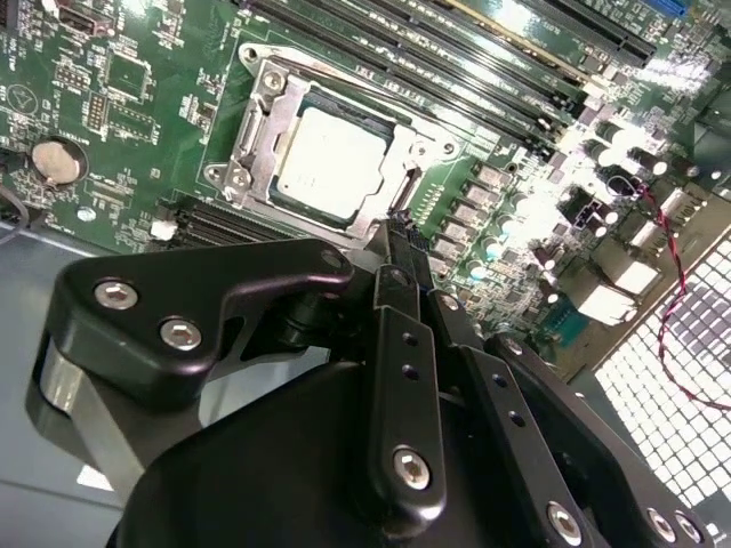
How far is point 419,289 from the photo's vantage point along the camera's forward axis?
0.424ft

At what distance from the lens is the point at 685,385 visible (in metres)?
0.185

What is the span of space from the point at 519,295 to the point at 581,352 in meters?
0.045

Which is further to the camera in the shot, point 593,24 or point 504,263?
point 504,263

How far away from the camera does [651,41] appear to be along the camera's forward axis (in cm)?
18.4

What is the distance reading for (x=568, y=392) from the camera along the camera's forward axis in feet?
0.353

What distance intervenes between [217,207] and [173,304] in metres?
0.154

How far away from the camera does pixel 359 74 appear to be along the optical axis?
188mm

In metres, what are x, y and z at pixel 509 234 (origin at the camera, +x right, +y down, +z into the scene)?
(0.074, -0.018, 0.228)

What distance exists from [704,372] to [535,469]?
0.499 feet

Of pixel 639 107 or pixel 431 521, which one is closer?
pixel 431 521

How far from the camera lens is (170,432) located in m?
0.068

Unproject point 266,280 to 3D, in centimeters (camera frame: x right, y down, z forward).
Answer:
(-2.0, 0.2, 9.4)

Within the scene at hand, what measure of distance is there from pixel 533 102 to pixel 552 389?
13.6cm

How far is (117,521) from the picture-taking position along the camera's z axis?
0.141 meters

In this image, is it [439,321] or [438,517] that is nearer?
[438,517]

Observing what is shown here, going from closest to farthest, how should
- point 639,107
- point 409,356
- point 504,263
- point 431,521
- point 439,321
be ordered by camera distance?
point 431,521
point 409,356
point 439,321
point 639,107
point 504,263

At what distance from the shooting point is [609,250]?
0.224 m

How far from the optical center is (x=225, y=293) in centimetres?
8.4

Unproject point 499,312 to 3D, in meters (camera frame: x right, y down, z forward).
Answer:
(0.077, 0.024, 0.256)

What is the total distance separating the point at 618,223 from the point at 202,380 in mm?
222

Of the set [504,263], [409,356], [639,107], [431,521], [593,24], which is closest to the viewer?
[431,521]
